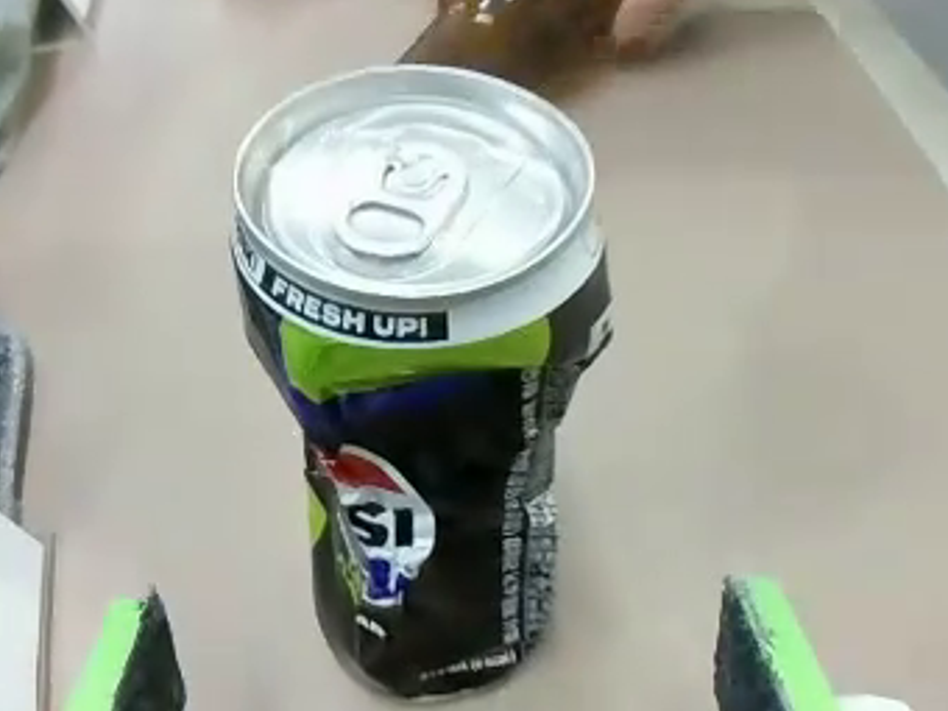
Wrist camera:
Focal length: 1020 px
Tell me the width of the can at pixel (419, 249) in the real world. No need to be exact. 5 cm
